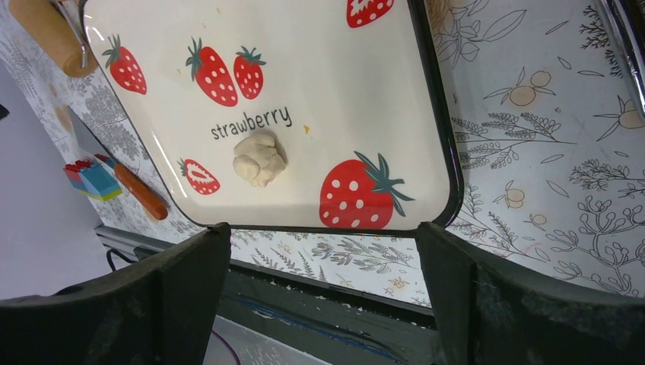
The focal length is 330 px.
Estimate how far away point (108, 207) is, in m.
0.633
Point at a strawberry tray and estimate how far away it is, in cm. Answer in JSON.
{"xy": [309, 72], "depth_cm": 23.2}
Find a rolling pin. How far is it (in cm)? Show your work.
Pixel: (52, 41)
Edges: (40, 45), (66, 22)
Span in the image = √((66 - 40)² + (45 - 22)²) = 35 px
True span ≈ 3.9 cm
Distance from the camera = focal length · true span / span in the image = 330 · 3.9 / 35 = 36.8 cm
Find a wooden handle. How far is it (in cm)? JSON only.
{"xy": [148, 199], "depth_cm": 46.8}
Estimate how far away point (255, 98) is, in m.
0.273
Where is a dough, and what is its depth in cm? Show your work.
Pixel: (258, 163)
Edges: (246, 137), (267, 183)
Span in the image = √((267 - 246)² + (183 - 137)²) = 51 px
True span ≈ 4.2 cm
Distance from the camera = focal length · true span / span in the image = 330 · 4.2 / 51 = 27.2 cm
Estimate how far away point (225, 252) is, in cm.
14.1
